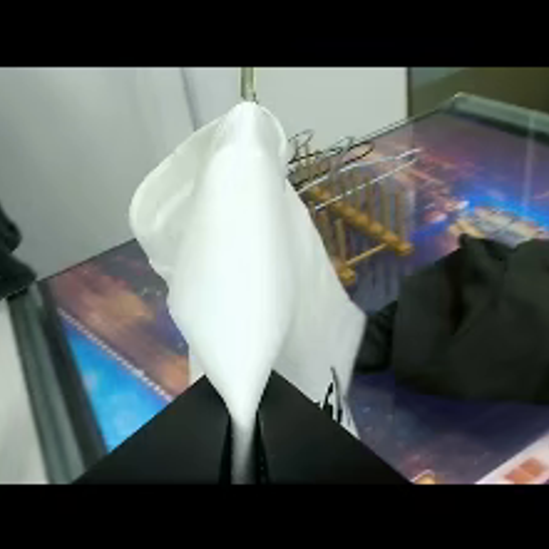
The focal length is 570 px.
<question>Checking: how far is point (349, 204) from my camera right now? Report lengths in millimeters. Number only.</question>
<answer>1139</answer>
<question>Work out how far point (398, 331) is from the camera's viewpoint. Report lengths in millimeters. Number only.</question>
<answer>740</answer>
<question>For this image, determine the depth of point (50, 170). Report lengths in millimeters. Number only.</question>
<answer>1064</answer>
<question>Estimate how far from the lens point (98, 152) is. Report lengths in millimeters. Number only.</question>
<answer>1101</answer>
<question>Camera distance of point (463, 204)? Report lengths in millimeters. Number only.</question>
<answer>1063</answer>
